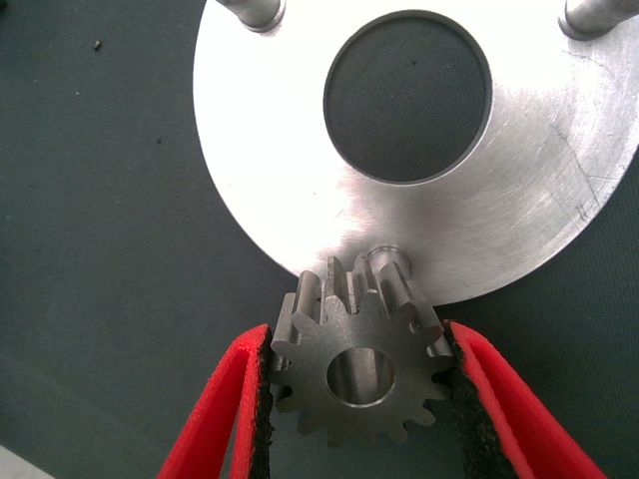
Input: Checking: how far is the surface at (136, 186) from my camera right now? Reply in plain English.
Output: Looks like 5.8 in.
Input: Checking: how far is the dark steel planetary gear near (357, 374) from my camera right now? Reply in plain English.
Output: Looks like 3.6 in.
Input: Checking: how far is the round silver carrier plate near (289, 180) from my camera right now? Reply in plain English.
Output: Looks like 5.2 in.
Input: Checking: how far is the surface at (294, 408) from my camera right now? Reply in plain English.
Output: Looks like 3.5 in.
Input: Checking: how far is the surface at (438, 115) from my camera right now? Reply in plain English.
Output: Looks like 4.9 in.
Input: Checking: how far is the surface at (624, 379) from my camera right now? Reply in plain English.
Output: Looks like 5.5 in.
Input: how far away is the surface at (233, 25) from the camera in this shot
Reply in plain English.
Output: 4.7 in from the camera.
